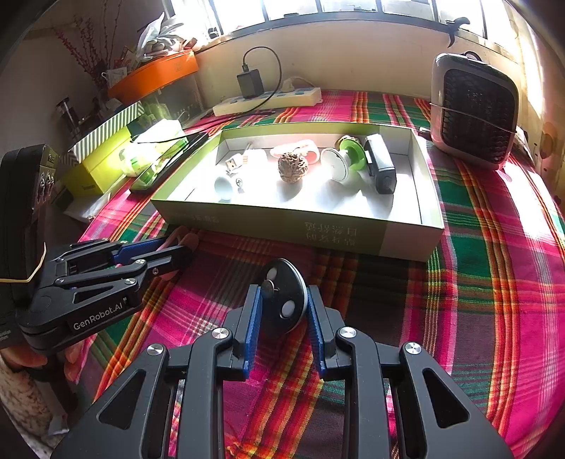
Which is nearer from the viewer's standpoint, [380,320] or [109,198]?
[380,320]

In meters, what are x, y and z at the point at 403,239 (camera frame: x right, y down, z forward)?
(0.075, 0.002, 0.117)

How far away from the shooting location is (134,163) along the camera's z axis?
0.311 m

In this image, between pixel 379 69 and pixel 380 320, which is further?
pixel 379 69

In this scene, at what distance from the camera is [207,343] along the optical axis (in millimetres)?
71

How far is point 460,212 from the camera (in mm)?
144

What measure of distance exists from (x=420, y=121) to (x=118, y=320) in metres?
0.446

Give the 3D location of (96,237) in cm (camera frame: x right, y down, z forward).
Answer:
(-28.6, 0.1, 24.7)

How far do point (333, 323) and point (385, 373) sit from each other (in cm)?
3.2

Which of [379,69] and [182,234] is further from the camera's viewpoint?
[379,69]

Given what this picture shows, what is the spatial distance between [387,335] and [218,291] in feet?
0.384

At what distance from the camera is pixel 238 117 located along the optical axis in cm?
41.0

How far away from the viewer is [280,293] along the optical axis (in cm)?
11.4

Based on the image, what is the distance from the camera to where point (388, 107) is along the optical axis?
324 mm

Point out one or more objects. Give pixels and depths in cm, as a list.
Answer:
- black disc (284, 300): 11.1 cm

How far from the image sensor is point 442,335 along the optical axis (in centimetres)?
9.3

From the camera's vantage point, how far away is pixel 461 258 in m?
0.119

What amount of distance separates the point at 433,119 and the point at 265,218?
0.239 metres
